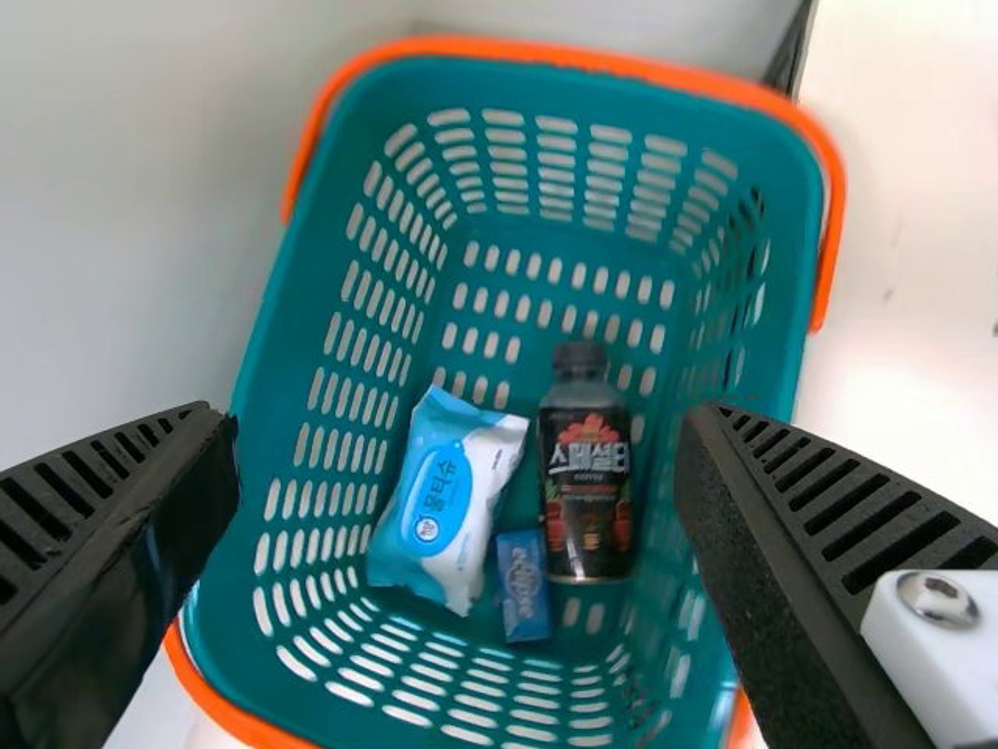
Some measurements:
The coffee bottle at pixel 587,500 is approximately 6.2 cm in width.
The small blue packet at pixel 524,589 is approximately 3.6 cm in width.
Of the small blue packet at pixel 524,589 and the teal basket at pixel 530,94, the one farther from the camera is the small blue packet.
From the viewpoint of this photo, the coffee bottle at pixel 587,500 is 40.2 cm away.
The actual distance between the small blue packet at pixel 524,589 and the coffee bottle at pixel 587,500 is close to 9.1 cm.
